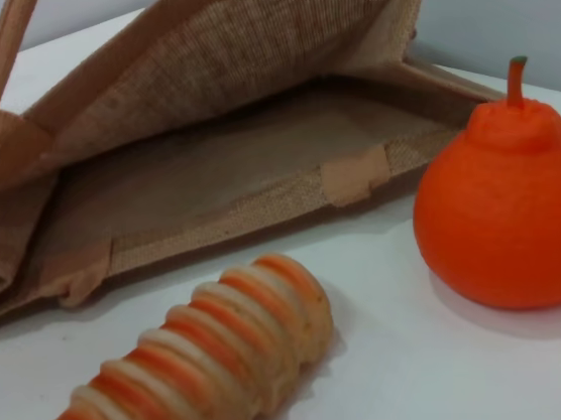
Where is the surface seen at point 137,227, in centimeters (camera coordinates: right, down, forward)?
(-8.5, 1.0, 36.9)

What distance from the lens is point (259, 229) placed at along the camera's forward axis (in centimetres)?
34.5

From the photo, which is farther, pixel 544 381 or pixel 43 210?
pixel 43 210

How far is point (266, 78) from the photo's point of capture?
41.8cm

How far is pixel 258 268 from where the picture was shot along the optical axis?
267 millimetres

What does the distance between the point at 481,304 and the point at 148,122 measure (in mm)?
245

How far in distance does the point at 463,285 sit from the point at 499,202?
42 mm

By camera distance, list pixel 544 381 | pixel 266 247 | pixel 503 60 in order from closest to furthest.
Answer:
pixel 544 381, pixel 266 247, pixel 503 60

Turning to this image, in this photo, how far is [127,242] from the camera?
1.173 ft

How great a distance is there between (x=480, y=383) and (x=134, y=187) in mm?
260

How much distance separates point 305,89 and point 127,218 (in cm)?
18.5

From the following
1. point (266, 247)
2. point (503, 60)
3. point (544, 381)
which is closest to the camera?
point (544, 381)

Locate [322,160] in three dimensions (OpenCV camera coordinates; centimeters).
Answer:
(2.6, -3.1, 38.1)

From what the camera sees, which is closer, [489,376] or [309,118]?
[489,376]

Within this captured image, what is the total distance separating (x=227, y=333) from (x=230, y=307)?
0.013 metres

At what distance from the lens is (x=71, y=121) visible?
0.353 m

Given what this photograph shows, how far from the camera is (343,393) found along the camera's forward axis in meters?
0.248

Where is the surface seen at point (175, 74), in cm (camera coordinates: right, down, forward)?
(-6.3, -8.2, 37.1)

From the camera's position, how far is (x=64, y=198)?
420mm

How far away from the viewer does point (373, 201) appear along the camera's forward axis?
360 millimetres

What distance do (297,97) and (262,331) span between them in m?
0.272

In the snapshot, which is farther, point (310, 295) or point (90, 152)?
point (90, 152)

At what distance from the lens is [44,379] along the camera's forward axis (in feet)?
0.968
